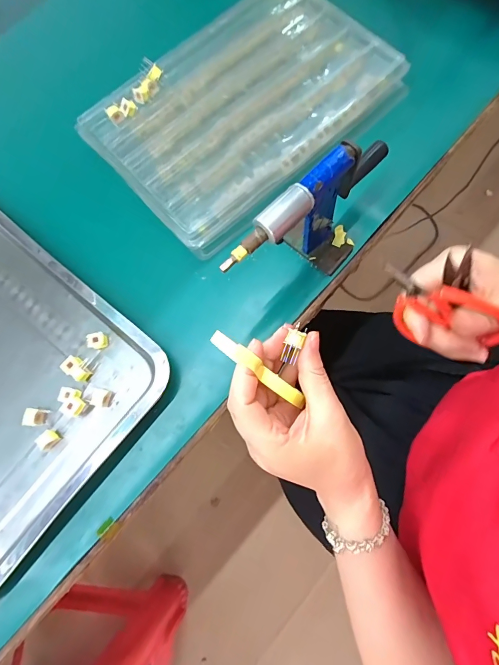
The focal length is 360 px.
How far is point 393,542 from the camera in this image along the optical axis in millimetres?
296

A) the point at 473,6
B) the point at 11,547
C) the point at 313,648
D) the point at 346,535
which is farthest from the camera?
the point at 313,648

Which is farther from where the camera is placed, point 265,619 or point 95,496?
point 265,619

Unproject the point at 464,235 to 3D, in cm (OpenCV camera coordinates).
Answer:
(69.1, -31.2, 113.1)

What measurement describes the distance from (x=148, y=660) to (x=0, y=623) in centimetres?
61.8

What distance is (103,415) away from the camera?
1.203 ft

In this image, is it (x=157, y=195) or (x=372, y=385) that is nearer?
(x=157, y=195)

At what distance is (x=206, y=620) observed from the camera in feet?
3.157

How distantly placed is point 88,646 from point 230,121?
4.106 ft

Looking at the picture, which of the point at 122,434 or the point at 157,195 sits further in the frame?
the point at 157,195

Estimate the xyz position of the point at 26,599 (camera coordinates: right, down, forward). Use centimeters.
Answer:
(-19.7, 23.6, 33.6)

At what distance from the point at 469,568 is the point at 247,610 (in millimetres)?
1015

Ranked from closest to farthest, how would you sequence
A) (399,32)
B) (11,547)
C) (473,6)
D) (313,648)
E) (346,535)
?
1. (346,535)
2. (11,547)
3. (473,6)
4. (399,32)
5. (313,648)

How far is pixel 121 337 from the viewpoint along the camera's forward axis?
37.8 cm

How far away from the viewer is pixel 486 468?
0.752 feet

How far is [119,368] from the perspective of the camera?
0.377 m

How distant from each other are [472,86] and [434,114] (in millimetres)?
58

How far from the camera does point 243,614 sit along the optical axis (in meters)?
0.999

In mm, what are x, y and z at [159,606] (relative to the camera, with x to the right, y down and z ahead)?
(-212, 652, 892)

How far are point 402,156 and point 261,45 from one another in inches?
12.05

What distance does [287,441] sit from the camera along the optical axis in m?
0.231

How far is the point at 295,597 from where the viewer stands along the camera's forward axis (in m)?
1.044

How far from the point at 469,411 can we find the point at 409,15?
1.666 ft
